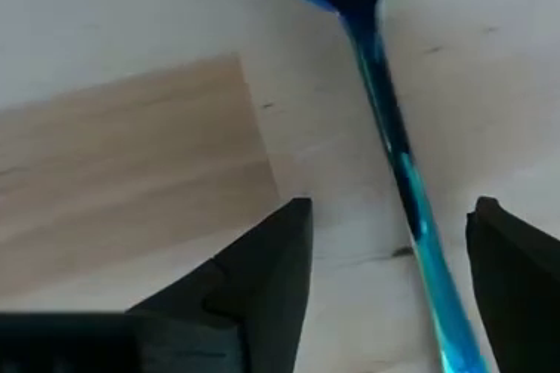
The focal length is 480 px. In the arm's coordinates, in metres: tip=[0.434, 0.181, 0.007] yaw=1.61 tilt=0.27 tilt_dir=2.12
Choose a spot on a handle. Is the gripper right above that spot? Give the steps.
Handle: at (415, 203)
Where the gripper would land: (380, 210)
Gap right in the picture ≈ 0.007 m
Gap up in the picture ≈ 0.003 m
Picture right, in the arm's axes = (cos(yaw), sin(yaw)) = (cos(1.61), sin(1.61)) = (-0.039, 0.999)
Picture up, in the arm's axes = (-sin(yaw), cos(yaw)) = (-0.999, -0.039)
Move = gap right * picture right + gap up * picture up = 0.007 * (-0.039, 0.999) + 0.003 * (-0.999, -0.039) = (-0.003, 0.007) m
Target = tip + move = (0.434, 0.181) + (-0.003, 0.007) = (0.431, 0.188) m
Distance to move = sqrt((-0.003)^2 + 0.007^2) = 0.008 m
Lined up (within 0.02 m)? 0.008 < 0.02, so yes
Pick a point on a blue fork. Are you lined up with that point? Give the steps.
Blue fork: at (374, 92)
Where the gripper would land: (380, 210)
Gap right in the picture ≈ -0.003 m
Gap up in the picture ≈ 0.029 m
Picture right, in the arm's axes = (cos(yaw), sin(yaw)) = (cos(1.61), sin(1.61)) = (-0.039, 0.999)
Picture up, in the arm's axes = (-sin(yaw), cos(yaw)) = (-0.999, -0.039)
Move = gap right * picture right + gap up * picture up = -0.003 * (-0.039, 0.999) + 0.029 * (-0.999, -0.039) = (-0.029, -0.004) m
Target = tip + move = (0.434, 0.181) + (-0.029, -0.004) = (0.405, 0.177) m
Distance to move = sqrt((-0.029)^2 + (-0.004)^2) = 0.029 m
Lined up (within 0.02 m)? 0.029 >= 0.02, so no
